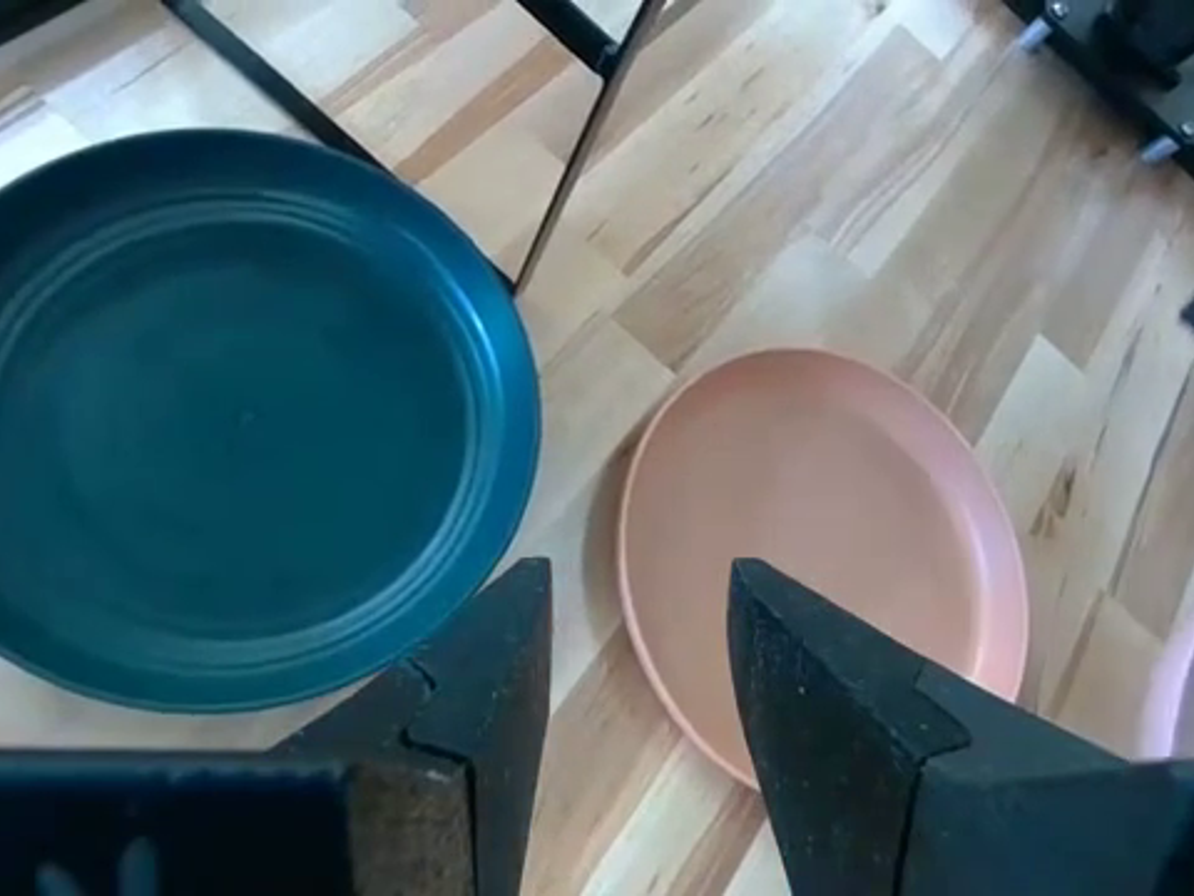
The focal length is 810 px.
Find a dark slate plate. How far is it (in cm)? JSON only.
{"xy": [197, 414], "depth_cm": 27.4}
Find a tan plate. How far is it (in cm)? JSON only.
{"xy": [824, 536], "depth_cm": 34.7}
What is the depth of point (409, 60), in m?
0.355
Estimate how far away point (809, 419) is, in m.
0.364
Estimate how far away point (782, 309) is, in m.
0.378
